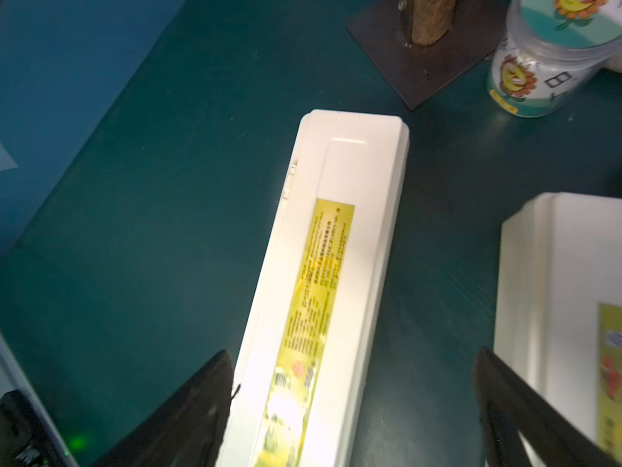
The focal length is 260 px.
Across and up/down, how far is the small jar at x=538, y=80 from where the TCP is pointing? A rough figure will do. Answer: 158 millimeters to the right, 89 millimeters up
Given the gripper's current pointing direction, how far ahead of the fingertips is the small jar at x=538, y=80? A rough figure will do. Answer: 183 millimeters
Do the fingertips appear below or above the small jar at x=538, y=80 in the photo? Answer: below
